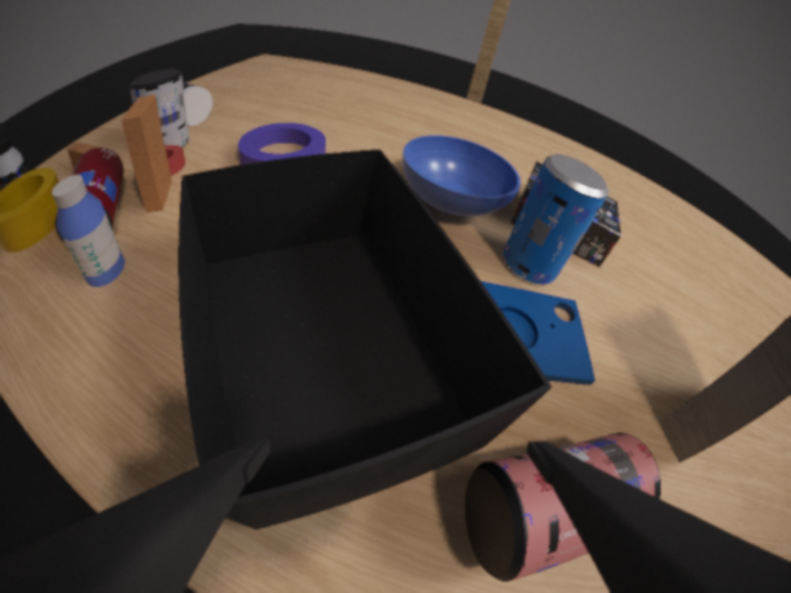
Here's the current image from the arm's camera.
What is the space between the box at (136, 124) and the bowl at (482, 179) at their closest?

~269 mm.

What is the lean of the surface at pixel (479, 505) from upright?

~0 deg.

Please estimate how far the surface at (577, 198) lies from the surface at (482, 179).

~185 mm.

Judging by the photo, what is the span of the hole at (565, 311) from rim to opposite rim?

~24 mm.

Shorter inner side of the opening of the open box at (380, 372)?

~158 mm.

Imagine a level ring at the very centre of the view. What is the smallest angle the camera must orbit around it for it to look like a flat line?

~49 deg.

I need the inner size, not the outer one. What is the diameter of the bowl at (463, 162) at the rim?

~131 mm.

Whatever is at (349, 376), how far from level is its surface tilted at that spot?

~0 deg.

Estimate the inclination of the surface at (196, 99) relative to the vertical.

~0 deg.

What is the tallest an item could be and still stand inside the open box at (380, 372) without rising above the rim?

~94 mm.

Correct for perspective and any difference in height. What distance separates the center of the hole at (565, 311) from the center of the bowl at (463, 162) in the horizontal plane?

~192 mm.

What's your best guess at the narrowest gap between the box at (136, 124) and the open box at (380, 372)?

~113 mm.

